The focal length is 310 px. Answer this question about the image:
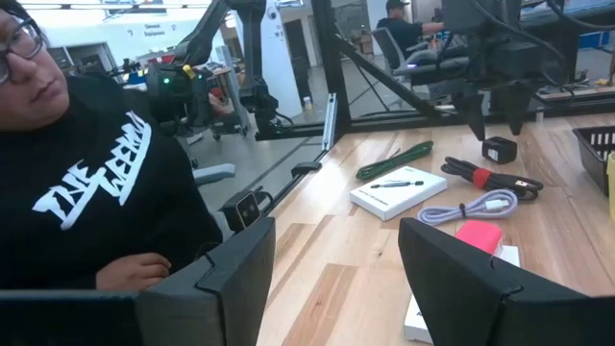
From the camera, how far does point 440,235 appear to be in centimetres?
8.8

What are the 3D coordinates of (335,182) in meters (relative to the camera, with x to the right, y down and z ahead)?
(0.050, 0.014, 0.563)

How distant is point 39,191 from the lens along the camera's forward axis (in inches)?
14.26

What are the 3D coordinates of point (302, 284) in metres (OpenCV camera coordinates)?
(-0.007, 0.121, 0.344)

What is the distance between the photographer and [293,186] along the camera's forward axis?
582 mm

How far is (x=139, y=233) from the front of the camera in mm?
447

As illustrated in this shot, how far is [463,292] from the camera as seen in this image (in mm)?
70

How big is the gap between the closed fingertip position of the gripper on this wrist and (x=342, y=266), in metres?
0.261

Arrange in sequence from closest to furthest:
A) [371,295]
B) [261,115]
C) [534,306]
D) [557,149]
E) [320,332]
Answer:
[534,306] < [320,332] < [371,295] < [557,149] < [261,115]

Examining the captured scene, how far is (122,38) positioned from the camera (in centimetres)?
346.3

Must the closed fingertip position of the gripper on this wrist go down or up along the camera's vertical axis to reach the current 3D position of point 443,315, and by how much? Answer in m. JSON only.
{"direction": "down", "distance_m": 0.018}

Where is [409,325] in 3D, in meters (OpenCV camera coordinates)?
(0.081, 0.121, 0.249)

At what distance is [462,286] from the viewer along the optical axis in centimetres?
7.0

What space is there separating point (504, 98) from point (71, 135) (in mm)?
627

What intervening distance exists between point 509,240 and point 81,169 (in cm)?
51.9

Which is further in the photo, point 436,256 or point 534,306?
point 436,256

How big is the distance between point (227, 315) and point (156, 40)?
431.9cm

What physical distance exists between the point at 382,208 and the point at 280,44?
3.231 meters

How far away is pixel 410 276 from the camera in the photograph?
97mm

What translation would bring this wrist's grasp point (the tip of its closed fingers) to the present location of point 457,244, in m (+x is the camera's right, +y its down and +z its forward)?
(0.029, 0.000, -0.027)

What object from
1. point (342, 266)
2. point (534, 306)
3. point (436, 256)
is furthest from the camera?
point (342, 266)

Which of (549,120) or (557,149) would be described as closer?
(557,149)

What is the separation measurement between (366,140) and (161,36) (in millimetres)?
3829

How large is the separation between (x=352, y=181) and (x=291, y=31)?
10.435 feet

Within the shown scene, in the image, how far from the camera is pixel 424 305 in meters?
0.088

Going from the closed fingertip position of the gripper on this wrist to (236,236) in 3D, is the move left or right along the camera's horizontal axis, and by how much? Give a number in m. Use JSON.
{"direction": "left", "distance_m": 0.030}
